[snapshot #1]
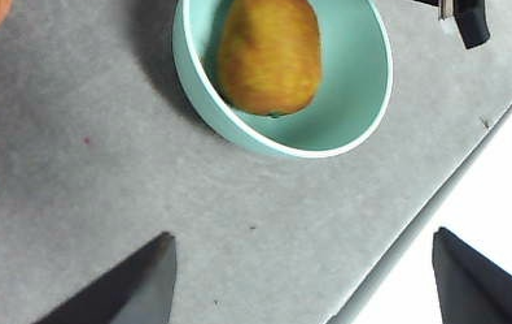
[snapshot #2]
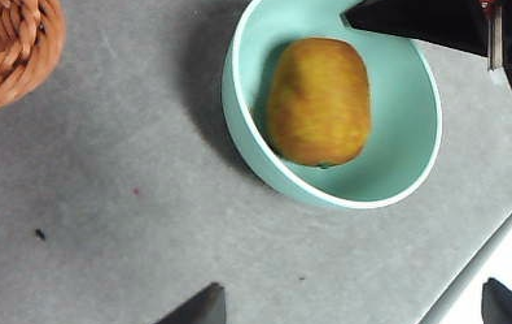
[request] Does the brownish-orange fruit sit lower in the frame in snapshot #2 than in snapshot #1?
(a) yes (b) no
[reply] (a) yes
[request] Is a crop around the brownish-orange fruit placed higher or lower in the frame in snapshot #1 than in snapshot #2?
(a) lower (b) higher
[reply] (b) higher
